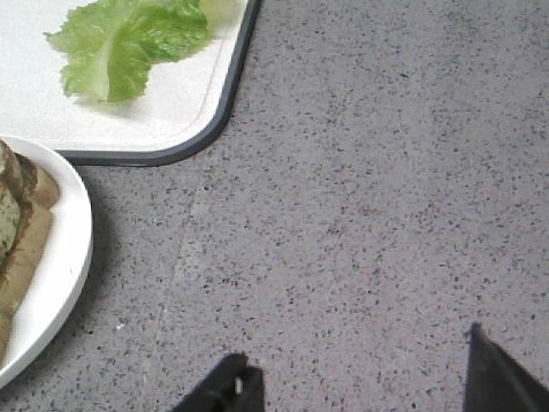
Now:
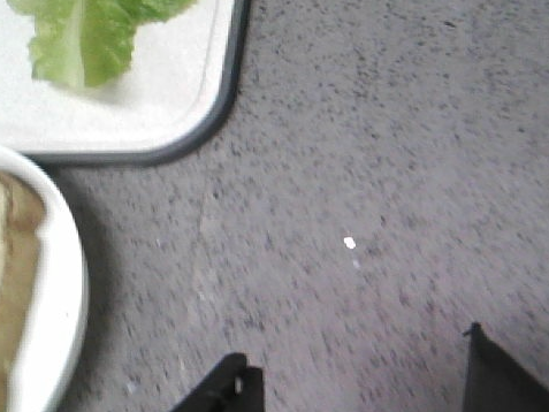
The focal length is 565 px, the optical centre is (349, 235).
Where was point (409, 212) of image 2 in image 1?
[364, 204]
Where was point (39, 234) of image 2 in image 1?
[53, 210]
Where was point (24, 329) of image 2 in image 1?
[31, 281]
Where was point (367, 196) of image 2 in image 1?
[331, 192]
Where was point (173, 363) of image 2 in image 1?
[158, 308]
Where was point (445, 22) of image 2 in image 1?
[401, 74]
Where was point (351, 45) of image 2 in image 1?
[326, 86]
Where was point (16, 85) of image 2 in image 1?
[46, 102]
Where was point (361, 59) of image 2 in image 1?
[333, 96]
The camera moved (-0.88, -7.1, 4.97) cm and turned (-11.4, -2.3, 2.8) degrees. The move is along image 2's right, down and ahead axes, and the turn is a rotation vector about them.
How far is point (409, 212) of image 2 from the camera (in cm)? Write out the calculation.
Same point in image 1: (364, 204)
Lens distortion: small
Without the rotation = (364, 204) rotated by (11.4, 2.3, -2.8) degrees = (383, 87)
Shift in y = 87 - 212 = -125 px
Pixels from centre = 87 - 235 = -148 px
Depth = (focal length * move down - pixels from centre * move ahead) / shift = (565 * (-7.1) - (-148) * 4.97) / (-125) = (-4011.5 - (-735.56)) / (-125) = -3275.94 / (-125) = 26.2 cm
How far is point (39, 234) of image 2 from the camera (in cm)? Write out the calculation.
Same point in image 1: (53, 210)
Lens distortion: small
Without the rotation = (53, 210) rotated by (11.4, 2.3, -2.8) degrees = (70, 111)
Shift in y = 111 - 234 = -123 px
Pixels from centre = 111 - 235 = -124 px
Depth = (focal length * move down - pixels from centre * move ahead) / shift = (565 * (-7.1) - (-124) * 4.97) / (-123) = (-4011.5 - (-616.28)) / (-123) = -3395.22 / (-123) = 27.6 cm
